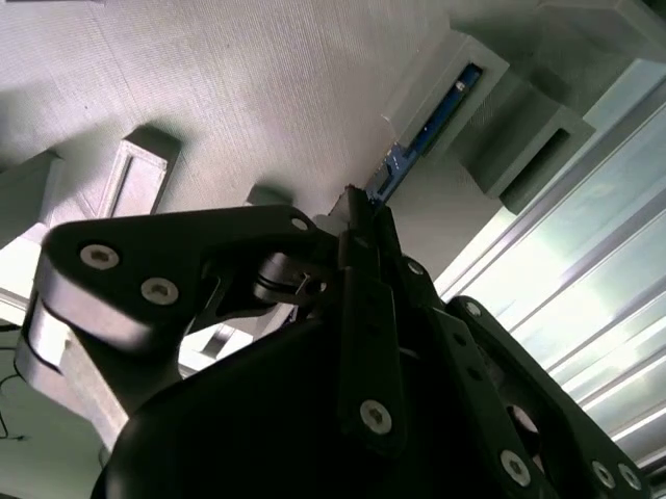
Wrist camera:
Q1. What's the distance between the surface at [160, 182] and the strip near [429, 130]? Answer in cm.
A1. Roughly 9.7cm in a straight line.

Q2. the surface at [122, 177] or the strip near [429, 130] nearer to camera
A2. That's the strip near [429, 130].

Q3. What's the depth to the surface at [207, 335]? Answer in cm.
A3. Close to 21.8cm.

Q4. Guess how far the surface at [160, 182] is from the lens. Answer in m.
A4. I'd say 0.152m.

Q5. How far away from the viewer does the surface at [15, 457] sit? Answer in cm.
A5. 160.6cm.

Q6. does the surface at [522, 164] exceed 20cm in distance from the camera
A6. nope

